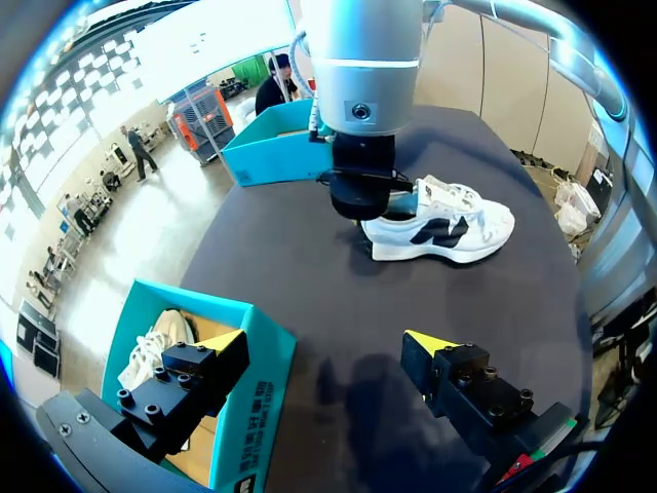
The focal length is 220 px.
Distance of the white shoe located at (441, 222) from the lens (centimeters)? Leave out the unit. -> 29.5
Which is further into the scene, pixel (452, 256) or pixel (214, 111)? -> pixel (214, 111)
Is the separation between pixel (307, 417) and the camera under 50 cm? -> Yes
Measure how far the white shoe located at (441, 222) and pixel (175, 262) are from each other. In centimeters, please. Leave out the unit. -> 215.2
